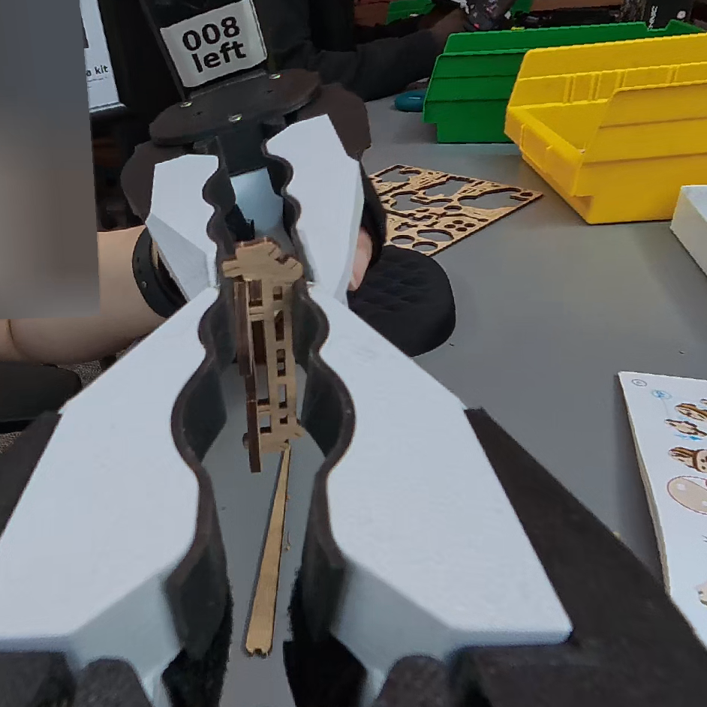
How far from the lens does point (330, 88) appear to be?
0.241 metres

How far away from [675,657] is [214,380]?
0.234 feet

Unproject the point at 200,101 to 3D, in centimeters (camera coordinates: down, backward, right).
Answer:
(-10.8, -24.9, -6.7)

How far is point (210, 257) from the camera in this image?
0.538 feet

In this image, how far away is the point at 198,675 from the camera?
0.637ft

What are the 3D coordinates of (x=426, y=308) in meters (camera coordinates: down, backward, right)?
(-0.027, -0.361, 0.039)

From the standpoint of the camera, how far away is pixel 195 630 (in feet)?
0.242

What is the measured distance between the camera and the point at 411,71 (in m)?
0.999

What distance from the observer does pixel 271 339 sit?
0.146 metres

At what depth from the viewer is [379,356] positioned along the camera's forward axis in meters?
0.109

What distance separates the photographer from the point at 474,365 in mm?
344

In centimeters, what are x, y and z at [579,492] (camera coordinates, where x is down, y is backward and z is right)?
(5.6, -26.5, 9.0)

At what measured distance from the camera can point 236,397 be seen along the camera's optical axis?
0.322 m
